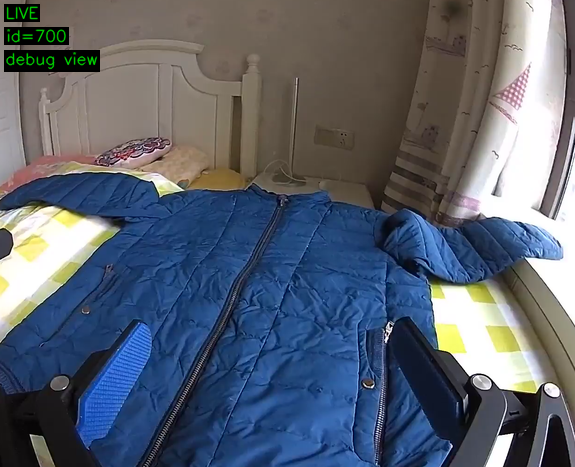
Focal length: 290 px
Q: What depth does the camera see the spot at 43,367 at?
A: Close to 196 millimetres.
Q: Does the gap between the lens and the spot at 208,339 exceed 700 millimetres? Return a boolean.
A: false
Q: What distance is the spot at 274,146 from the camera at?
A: Approximately 1278 millimetres.
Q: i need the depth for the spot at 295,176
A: That's 1295 millimetres.
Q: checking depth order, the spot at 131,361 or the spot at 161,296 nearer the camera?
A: It's the spot at 131,361.
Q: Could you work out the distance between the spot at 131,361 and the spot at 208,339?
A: 208 millimetres
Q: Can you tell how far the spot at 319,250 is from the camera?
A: Around 465 millimetres.
